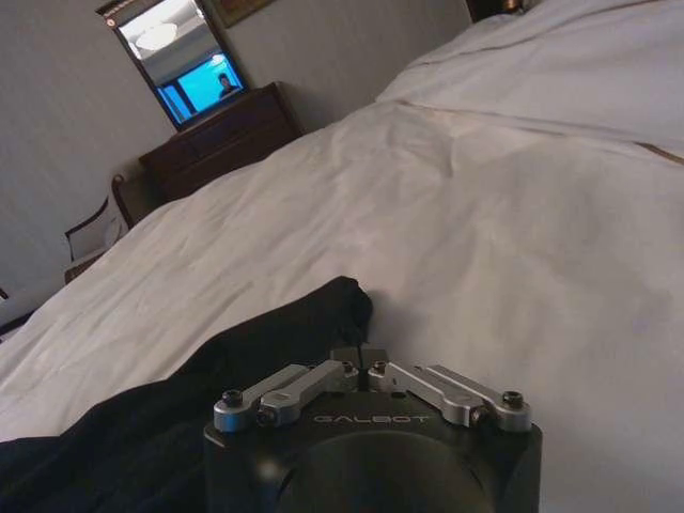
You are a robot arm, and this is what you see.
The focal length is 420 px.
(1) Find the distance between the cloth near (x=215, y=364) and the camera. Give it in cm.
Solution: 38
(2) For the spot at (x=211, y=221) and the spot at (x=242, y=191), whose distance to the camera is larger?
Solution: spot at (x=242, y=191)
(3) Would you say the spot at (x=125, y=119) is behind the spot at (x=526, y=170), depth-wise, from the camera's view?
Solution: Yes.
